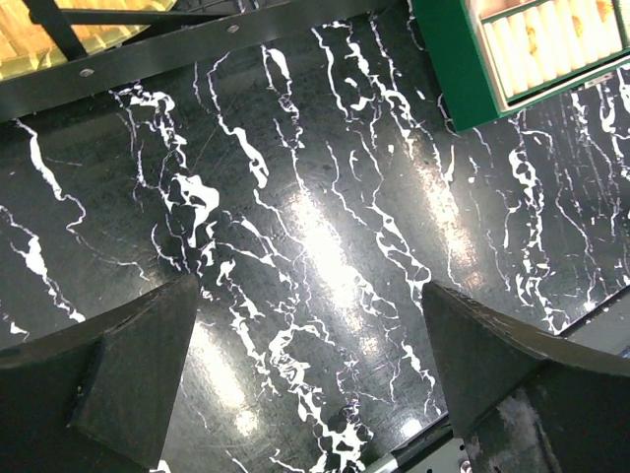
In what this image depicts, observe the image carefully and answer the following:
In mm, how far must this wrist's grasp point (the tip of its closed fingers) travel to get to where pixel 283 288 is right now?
183

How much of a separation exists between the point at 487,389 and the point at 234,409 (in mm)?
274

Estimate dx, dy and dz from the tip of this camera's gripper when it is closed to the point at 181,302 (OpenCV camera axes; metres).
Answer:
(-0.043, 0.002, -0.021)

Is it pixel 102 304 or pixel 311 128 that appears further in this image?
pixel 311 128

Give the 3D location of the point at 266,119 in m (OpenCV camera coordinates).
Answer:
(-0.042, -0.100, 0.318)

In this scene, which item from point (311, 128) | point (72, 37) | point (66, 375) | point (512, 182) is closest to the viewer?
point (66, 375)

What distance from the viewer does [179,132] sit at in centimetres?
30.1

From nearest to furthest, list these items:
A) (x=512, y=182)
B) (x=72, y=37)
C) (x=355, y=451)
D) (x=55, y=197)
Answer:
(x=72, y=37)
(x=55, y=197)
(x=355, y=451)
(x=512, y=182)

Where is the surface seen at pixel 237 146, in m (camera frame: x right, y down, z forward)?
(-0.064, -0.077, 0.313)

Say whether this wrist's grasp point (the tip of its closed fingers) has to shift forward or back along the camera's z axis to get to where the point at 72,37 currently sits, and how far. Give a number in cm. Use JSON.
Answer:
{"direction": "forward", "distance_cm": 5.3}

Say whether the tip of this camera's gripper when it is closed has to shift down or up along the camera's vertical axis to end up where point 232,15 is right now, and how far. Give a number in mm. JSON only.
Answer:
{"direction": "up", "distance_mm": 160}

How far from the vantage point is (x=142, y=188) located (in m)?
0.295

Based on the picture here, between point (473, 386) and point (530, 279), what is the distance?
0.347 m

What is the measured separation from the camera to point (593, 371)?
64 millimetres

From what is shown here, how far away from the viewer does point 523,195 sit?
0.392m

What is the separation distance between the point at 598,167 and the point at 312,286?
347 millimetres

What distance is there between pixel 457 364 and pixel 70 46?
24.5 centimetres

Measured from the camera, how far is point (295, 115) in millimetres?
325

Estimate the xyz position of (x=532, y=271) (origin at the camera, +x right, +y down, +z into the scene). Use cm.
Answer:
(22.6, 3.3, 39.9)

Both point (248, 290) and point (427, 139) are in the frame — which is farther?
point (427, 139)

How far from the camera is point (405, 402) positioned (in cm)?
36.5

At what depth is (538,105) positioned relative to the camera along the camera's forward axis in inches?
15.44

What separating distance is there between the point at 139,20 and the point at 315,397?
0.309 m

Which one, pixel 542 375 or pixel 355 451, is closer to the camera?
pixel 542 375

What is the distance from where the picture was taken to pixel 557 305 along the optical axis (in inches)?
16.17

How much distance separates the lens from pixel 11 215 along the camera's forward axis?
0.272 meters

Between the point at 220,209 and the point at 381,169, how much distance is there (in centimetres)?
14.6
